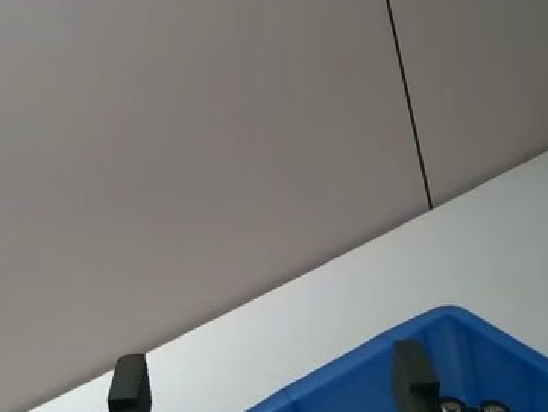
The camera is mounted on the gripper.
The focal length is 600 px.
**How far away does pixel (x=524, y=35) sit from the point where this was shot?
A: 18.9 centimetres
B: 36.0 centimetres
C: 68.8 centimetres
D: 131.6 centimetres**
C: 68.8 centimetres

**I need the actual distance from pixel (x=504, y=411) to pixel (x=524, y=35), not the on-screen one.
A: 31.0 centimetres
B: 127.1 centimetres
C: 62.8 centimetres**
C: 62.8 centimetres

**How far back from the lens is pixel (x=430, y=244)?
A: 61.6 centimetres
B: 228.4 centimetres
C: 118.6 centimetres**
A: 61.6 centimetres

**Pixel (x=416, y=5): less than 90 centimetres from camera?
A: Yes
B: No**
A: Yes

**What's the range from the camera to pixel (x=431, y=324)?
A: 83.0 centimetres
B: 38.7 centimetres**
B: 38.7 centimetres

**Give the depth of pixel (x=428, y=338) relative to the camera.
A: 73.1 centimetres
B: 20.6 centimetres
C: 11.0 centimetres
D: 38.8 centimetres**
D: 38.8 centimetres

